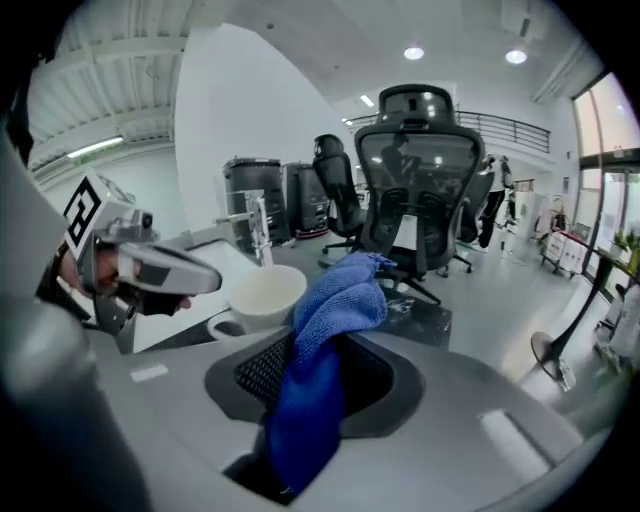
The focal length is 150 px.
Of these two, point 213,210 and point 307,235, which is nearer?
point 213,210

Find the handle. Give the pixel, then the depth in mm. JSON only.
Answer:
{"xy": [225, 325], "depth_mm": 186}

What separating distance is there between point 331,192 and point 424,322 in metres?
1.212

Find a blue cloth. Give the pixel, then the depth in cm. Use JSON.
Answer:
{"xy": [325, 321], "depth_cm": 8.9}

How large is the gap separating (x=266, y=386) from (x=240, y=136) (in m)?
2.130

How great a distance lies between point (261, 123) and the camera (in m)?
1.530

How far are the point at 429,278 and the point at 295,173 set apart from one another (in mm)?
1914

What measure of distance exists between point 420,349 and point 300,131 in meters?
2.852

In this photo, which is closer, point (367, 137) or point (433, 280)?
point (367, 137)

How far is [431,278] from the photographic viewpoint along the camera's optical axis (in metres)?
1.195

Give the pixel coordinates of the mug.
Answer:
[262,293]

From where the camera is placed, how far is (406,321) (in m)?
0.188

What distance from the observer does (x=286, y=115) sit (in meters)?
1.787

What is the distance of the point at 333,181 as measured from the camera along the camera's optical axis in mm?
1138

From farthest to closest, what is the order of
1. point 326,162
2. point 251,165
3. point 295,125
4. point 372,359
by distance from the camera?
point 295,125 > point 251,165 > point 326,162 > point 372,359

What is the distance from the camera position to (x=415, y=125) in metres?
0.363

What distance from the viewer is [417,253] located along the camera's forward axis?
61.9 centimetres

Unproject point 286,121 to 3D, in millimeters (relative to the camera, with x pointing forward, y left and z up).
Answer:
(1813, 500, 1993)

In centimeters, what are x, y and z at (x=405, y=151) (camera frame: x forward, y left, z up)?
(46.6, -32.8, 39.2)

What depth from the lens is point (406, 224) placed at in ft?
1.985
